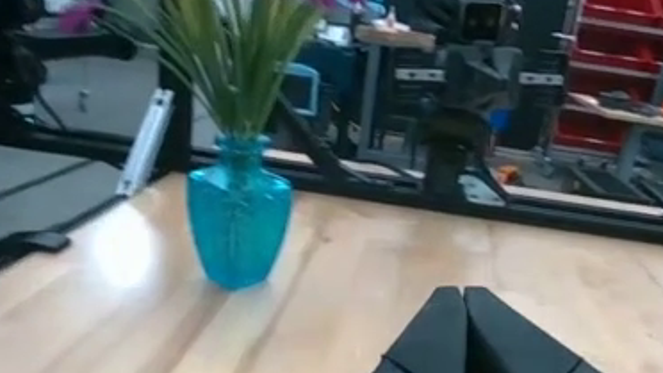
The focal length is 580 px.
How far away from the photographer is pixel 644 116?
9.717 ft

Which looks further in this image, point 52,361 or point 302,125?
point 302,125

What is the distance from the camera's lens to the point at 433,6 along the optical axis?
0.619m

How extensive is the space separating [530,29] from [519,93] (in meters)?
3.752

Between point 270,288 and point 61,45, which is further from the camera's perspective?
point 61,45

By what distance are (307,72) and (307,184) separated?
199.2 cm

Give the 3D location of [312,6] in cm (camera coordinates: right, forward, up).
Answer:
(-1.2, 44.6, 13.6)

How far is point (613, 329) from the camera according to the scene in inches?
19.07

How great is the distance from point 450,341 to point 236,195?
16.21 inches

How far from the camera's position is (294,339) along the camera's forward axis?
0.436 meters

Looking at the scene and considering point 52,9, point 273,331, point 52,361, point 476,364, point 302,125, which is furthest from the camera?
point 52,9

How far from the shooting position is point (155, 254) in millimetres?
557

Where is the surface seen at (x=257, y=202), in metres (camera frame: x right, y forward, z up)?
(-0.059, 0.484, -0.014)

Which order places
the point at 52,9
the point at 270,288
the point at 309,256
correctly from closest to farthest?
the point at 270,288 < the point at 309,256 < the point at 52,9

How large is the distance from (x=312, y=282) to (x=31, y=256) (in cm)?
24.5

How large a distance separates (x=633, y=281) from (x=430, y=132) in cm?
29.8

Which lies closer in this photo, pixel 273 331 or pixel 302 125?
pixel 273 331

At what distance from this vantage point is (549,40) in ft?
12.925

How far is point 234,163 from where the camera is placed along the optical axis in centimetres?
48.3

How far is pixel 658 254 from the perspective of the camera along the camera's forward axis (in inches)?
26.38

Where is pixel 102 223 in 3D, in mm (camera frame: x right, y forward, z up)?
(-230, 616, -39)

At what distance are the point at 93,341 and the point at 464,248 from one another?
38.4 cm

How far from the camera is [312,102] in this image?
2.749 metres
